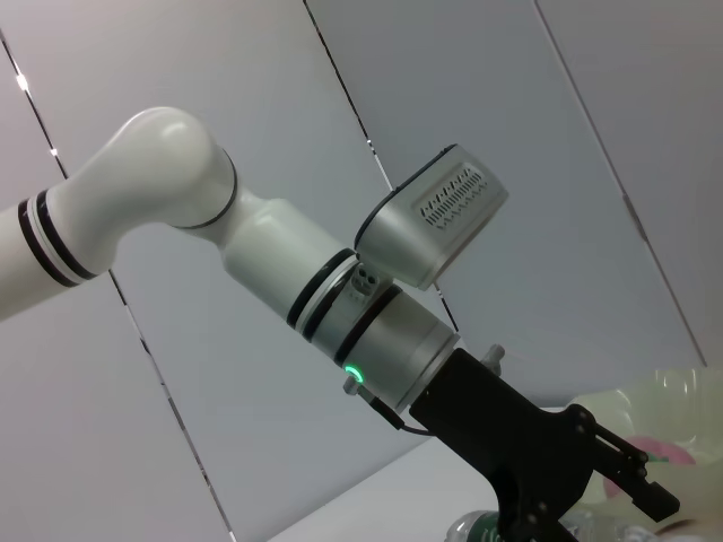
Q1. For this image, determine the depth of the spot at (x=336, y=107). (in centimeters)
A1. 98.9 cm

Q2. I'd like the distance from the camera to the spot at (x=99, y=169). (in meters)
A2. 0.386 m

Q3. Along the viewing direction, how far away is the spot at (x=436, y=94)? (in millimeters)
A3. 819 mm

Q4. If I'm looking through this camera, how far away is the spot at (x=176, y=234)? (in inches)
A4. 34.7 in

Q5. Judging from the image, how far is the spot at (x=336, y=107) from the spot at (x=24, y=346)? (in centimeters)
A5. 51.3 cm

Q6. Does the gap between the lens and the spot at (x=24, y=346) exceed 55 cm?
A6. Yes

